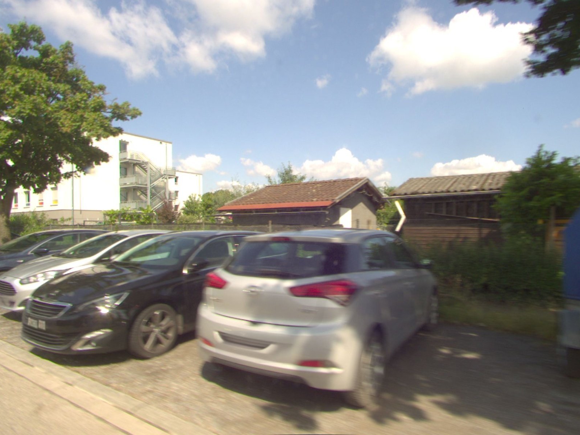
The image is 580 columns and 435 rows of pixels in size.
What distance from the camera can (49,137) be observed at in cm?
1110

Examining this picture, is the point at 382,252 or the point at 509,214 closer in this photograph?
the point at 382,252

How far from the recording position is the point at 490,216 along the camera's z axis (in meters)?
9.53

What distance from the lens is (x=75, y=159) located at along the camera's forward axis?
11.8m

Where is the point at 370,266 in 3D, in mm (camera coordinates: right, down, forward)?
(797, 467, 3461)

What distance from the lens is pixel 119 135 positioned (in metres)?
10.6

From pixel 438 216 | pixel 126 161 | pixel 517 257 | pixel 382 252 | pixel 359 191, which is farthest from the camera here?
pixel 126 161

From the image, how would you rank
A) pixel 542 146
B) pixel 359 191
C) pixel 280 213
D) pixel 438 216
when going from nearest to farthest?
pixel 542 146 → pixel 438 216 → pixel 280 213 → pixel 359 191

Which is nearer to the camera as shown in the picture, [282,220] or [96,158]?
[96,158]

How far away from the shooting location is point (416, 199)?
10.7 m

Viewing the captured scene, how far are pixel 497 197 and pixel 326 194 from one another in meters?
5.80

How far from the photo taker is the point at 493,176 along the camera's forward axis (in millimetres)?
10643

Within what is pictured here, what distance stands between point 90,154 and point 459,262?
10603 millimetres

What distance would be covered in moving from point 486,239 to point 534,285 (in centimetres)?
156

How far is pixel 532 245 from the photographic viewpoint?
7.44 meters

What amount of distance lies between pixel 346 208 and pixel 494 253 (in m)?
6.45

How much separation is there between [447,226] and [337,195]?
176 inches

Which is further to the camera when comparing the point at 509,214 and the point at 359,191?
the point at 359,191

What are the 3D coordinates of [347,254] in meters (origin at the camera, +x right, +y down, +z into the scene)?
(0.50, 0.31, 3.05)

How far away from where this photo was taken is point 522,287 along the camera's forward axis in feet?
22.5

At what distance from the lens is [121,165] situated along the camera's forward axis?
4325cm

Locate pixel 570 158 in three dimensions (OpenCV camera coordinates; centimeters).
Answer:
(603, -121, 731)

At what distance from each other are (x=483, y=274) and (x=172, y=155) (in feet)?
153
